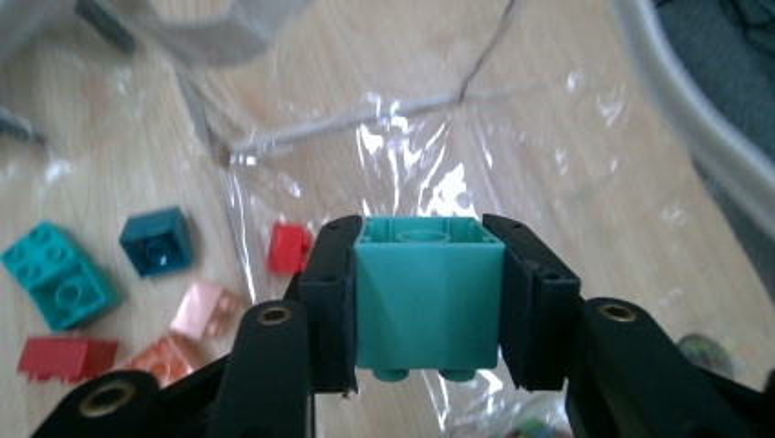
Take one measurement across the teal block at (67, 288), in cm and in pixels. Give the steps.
Real size ≈ 6.3 cm
Edge pixels: (28, 234), (91, 320)
Size in pixels = sqrt((91 - 28)^2 + (320 - 234)^2) = 107 px
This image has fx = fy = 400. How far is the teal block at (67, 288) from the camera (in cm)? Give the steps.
Depth = focal length * real size / size in pixels = 400 * 6.3 / 107 = 23.6 cm
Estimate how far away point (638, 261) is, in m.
0.312
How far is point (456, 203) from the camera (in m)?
0.302
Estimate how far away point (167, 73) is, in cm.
29.8
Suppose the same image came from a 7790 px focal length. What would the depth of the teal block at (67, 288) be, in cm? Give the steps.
Depth = focal length * real size / size in pixels = 7790 * 6.3 / 107 = 458.7 cm
